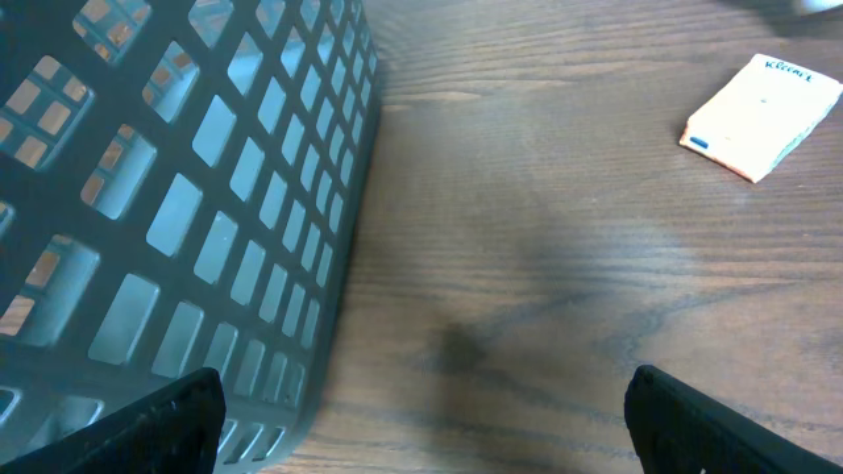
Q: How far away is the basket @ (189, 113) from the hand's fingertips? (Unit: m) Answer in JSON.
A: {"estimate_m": 0.113}
